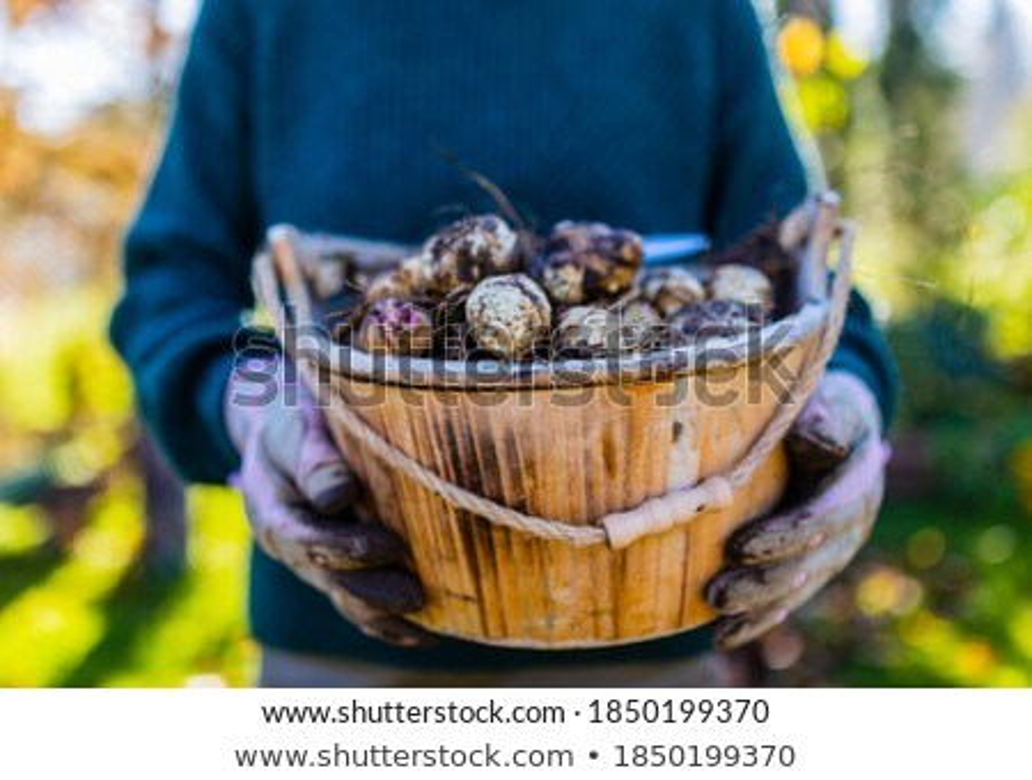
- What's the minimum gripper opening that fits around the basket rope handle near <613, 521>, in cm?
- 28.9 centimeters
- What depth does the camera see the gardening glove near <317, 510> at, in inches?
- 42.0 inches
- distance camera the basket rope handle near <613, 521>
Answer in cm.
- 99.2 centimeters
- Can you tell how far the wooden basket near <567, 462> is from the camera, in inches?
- 38.8 inches
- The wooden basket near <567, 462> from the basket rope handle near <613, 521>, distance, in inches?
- 1.7 inches
